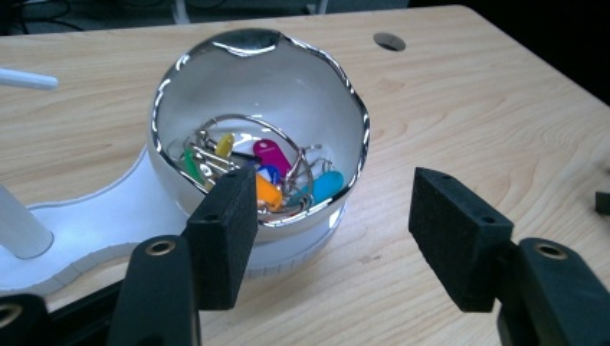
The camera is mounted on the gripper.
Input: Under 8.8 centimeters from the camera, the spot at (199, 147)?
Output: No
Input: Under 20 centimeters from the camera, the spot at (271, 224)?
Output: Yes
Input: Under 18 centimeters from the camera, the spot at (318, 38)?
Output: No
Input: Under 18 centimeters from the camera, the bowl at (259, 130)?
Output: No
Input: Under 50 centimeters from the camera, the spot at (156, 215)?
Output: Yes
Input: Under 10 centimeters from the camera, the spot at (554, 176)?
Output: No
